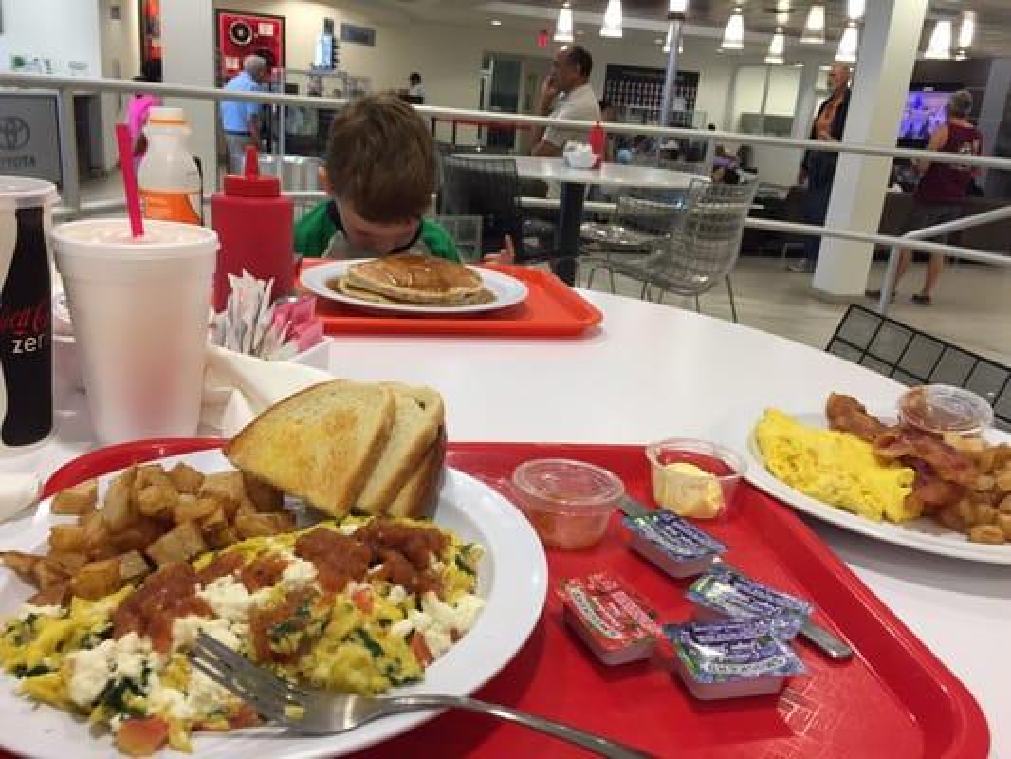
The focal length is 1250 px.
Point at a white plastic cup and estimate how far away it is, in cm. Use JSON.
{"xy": [139, 321], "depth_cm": 85.1}
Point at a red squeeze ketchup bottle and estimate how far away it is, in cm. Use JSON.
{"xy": [253, 230], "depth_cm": 107.5}
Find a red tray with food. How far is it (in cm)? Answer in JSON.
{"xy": [507, 321], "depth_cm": 125.9}
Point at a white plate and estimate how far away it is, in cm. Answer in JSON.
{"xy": [490, 279], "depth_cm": 142.2}
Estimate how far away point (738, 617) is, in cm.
73.6
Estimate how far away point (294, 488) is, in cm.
77.0
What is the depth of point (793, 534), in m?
0.843
